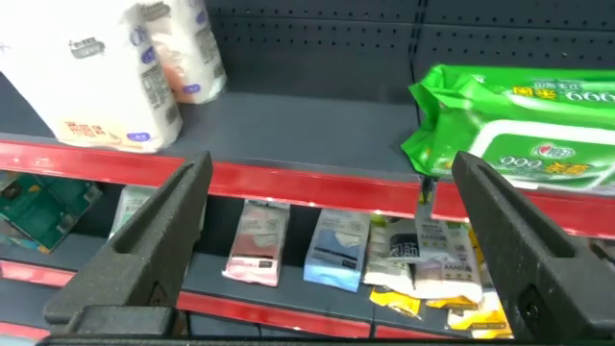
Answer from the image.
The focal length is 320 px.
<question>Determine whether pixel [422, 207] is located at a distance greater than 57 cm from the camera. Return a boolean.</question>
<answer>False</answer>
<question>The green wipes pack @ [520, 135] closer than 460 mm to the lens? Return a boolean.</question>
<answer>True</answer>
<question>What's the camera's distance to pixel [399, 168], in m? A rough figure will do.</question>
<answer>Approximately 0.32 m</answer>
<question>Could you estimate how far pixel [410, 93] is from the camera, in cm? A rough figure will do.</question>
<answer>Approximately 43 cm</answer>
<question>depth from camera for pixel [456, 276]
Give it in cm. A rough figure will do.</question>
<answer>Approximately 59 cm</answer>
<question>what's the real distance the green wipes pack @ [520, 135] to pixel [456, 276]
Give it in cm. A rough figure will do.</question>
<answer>Approximately 43 cm</answer>
